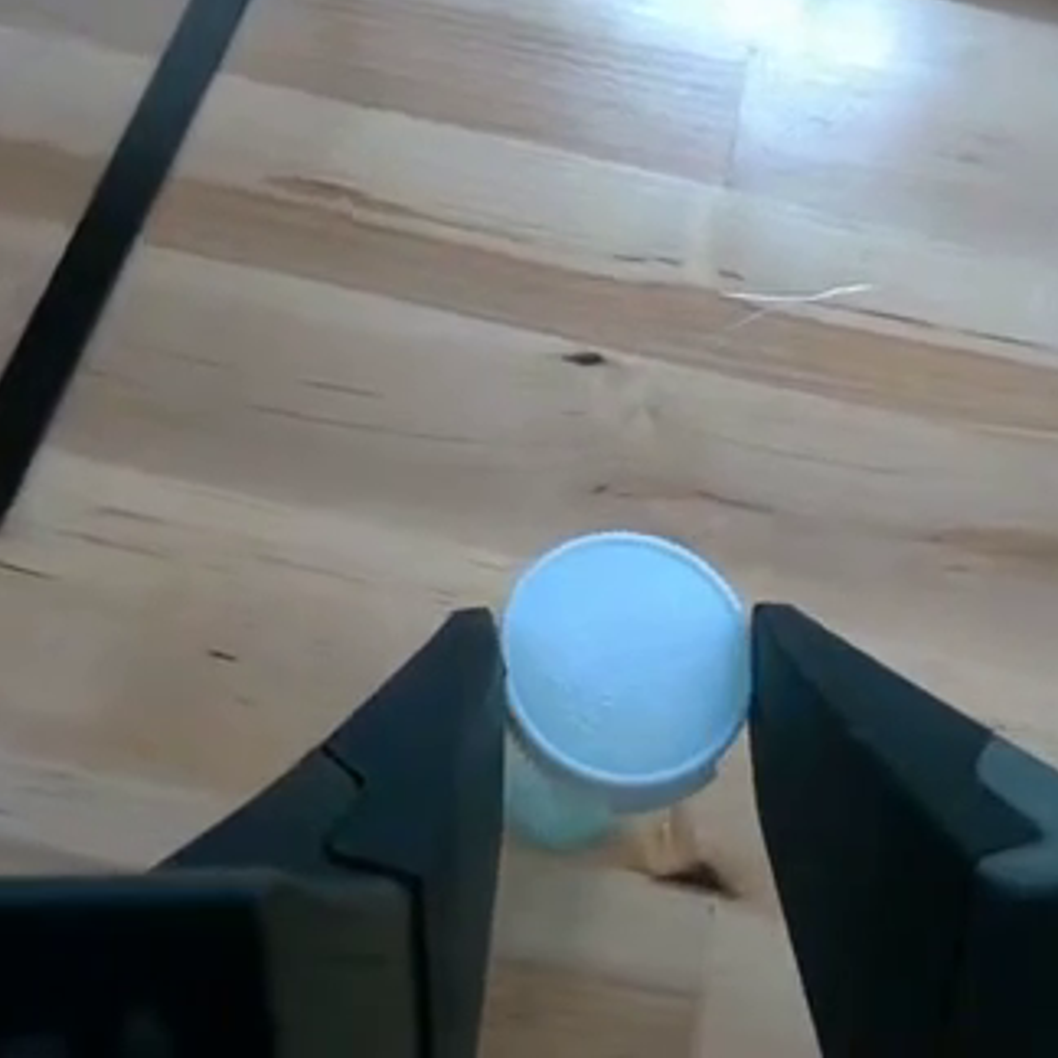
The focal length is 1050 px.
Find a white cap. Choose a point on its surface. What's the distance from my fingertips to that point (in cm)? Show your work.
Where the fingertips would meet: at (634, 653), depth ~ 10.9 cm
White cap: at (622, 618), depth ~ 10.5 cm
Forward = object depth - fingertip depth = 10.5 - 10.9 = -0.4 cm
Right of the fingertips ~ -0.2 cm
Down from the fingertips ~ -0.4 cm
Straight-line distance = sqrt(forward**2 + right**2 + down**2) = sqrt((-0.4)**2 + (-0.2)**2 + (-0.4)**2) = 0.6 cm
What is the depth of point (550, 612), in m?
0.10
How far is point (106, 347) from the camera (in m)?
0.18
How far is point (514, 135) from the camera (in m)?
0.22
